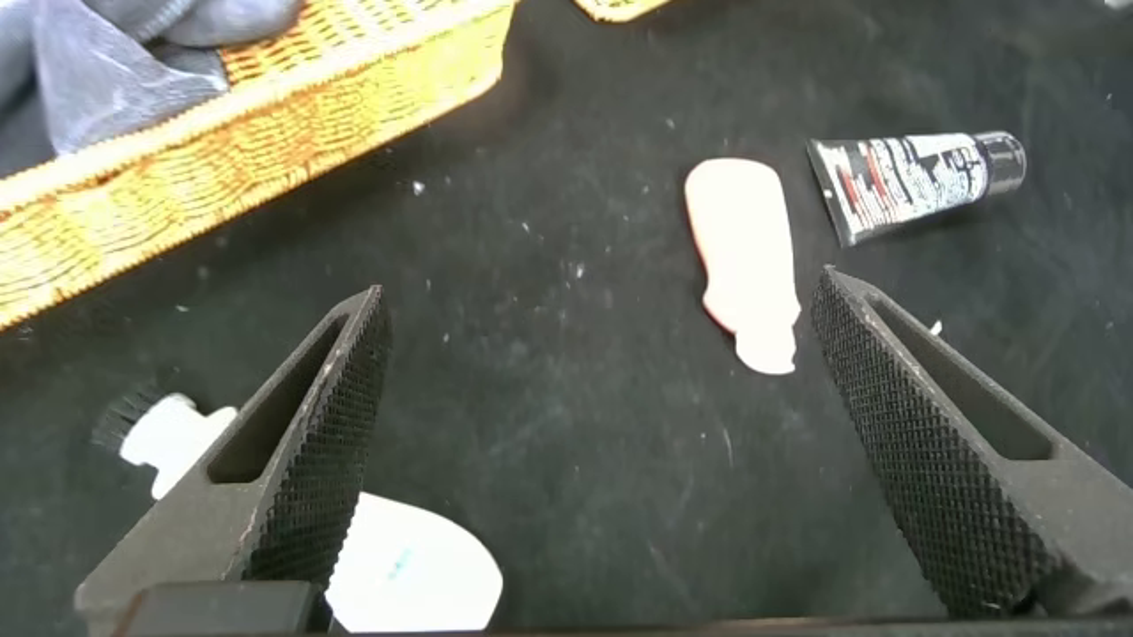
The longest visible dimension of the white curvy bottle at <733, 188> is 0.116 m.
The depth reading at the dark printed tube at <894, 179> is 0.353 m.
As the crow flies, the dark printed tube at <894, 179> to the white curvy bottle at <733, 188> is 0.127 m.
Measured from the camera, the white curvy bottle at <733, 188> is 0.304 m away.
